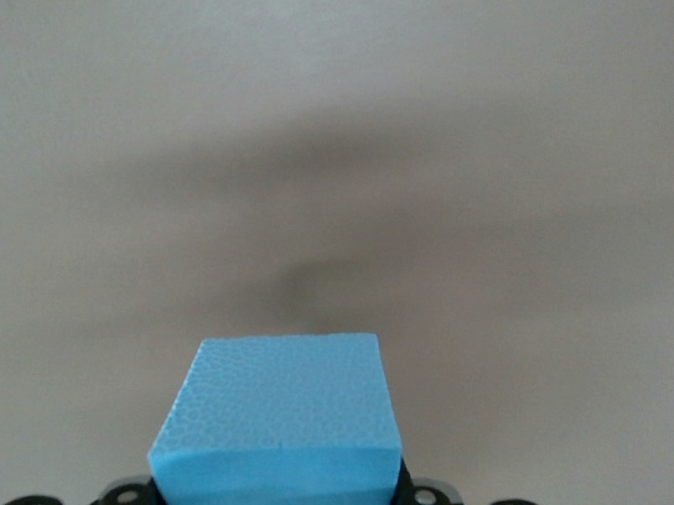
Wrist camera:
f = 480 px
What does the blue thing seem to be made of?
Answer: It seems to be made of foam.
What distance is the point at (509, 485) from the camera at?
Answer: 0.37 m
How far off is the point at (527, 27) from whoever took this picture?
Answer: 0.24 m
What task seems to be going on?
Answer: Unclear, perhaps moving a held object
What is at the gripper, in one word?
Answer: Block
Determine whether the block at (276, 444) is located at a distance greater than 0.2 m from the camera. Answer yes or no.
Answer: no
